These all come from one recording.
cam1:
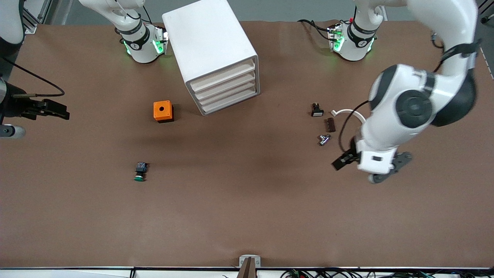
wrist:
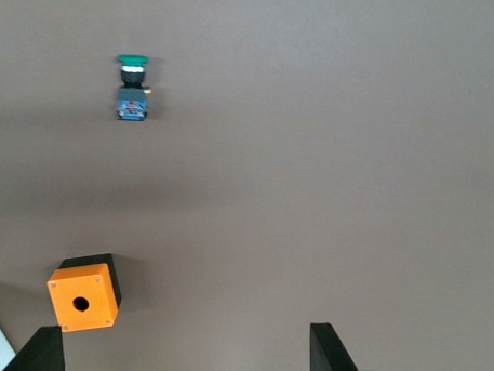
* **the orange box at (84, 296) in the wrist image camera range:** 0.536 m
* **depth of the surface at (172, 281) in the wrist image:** 0.612 m
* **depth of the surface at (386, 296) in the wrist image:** 0.651 m
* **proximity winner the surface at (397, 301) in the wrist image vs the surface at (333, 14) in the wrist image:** the surface at (333, 14) in the wrist image
